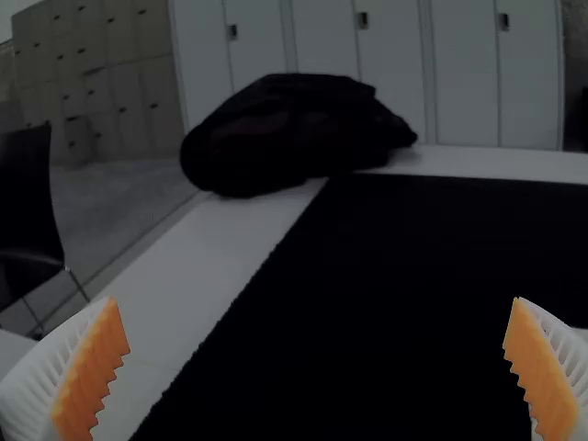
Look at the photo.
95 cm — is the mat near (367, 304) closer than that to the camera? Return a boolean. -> True
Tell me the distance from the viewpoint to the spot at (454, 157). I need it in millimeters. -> The camera is 1009 mm from the spot at (454, 157).
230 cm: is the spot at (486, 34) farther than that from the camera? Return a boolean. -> True
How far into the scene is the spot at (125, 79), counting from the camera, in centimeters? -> 392.3 cm from the camera.
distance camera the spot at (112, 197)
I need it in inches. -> Roughly 131.6 in.
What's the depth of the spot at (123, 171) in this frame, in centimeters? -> 397.2 cm.
